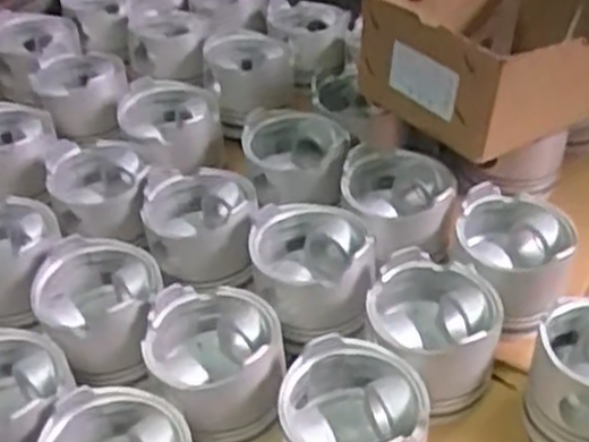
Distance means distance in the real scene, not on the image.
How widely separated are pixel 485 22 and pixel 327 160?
0.261 metres

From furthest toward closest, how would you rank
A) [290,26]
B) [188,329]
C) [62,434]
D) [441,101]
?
[290,26]
[441,101]
[188,329]
[62,434]

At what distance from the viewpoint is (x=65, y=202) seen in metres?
0.717

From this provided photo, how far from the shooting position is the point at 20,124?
828 millimetres

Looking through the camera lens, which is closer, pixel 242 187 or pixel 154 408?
pixel 154 408

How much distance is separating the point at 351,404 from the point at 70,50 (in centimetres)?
51.1

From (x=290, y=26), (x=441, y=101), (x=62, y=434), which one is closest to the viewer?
(x=62, y=434)

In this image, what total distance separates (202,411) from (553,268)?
0.273 metres

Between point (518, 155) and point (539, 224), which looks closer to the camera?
point (539, 224)

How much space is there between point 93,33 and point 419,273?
0.576m

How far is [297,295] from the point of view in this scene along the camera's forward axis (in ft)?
2.056

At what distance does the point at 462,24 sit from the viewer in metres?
0.864

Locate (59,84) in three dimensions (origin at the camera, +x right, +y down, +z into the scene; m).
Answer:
(-0.237, -0.138, 0.882)

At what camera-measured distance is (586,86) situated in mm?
700

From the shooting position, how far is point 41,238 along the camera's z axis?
658 mm

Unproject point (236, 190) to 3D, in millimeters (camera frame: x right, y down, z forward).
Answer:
(-49, -25, 725)

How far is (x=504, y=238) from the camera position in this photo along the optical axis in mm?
694

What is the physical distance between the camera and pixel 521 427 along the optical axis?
60.0 cm

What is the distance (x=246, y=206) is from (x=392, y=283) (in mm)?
133

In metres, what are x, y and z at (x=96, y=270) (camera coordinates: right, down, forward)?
(-0.153, 0.038, 0.670)

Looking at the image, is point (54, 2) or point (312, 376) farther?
point (54, 2)

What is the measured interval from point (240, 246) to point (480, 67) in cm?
22.8

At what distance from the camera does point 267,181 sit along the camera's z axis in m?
0.751
